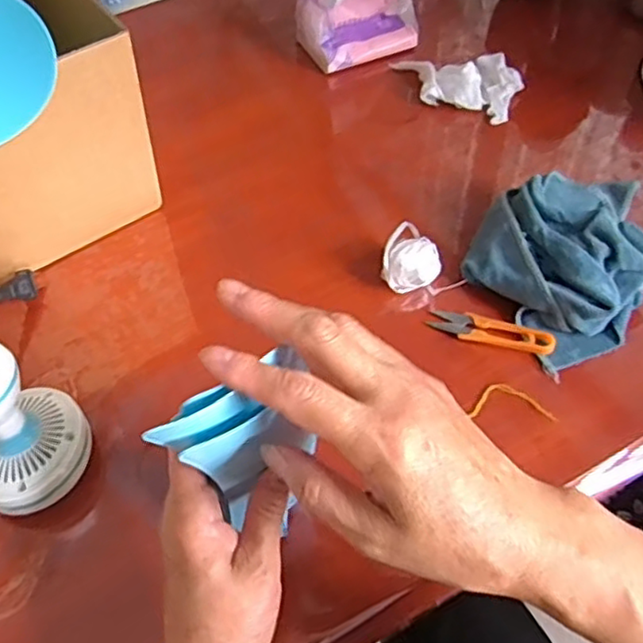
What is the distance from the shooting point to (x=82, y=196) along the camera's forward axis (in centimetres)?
53.1

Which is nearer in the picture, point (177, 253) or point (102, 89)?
point (102, 89)

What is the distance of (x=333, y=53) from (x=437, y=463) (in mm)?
569

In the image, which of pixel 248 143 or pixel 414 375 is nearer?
pixel 414 375

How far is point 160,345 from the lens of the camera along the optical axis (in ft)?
1.684

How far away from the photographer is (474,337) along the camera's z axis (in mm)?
525

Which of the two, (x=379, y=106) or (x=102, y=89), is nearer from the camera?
(x=102, y=89)

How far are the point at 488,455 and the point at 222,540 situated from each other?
0.446ft

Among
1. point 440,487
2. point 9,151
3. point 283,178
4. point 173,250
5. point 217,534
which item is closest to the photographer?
point 440,487

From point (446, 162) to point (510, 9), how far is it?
1.100ft

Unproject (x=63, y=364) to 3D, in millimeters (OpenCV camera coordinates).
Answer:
(-209, 35, 501)

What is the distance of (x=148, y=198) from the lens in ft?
1.890

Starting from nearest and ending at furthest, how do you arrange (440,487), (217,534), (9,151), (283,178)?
1. (440,487)
2. (217,534)
3. (9,151)
4. (283,178)

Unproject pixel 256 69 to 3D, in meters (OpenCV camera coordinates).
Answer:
(-0.078, -0.306, 0.739)

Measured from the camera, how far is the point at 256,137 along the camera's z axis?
68.1 centimetres

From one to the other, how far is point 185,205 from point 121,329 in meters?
0.156

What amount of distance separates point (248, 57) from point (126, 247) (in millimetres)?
323

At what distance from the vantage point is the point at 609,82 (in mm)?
831

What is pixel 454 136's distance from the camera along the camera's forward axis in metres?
0.680

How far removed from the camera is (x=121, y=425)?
480 millimetres

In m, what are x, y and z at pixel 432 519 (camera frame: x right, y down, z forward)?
(0.042, 0.076, 0.268)

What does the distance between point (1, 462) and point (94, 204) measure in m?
0.240

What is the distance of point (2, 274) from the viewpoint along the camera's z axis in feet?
1.723
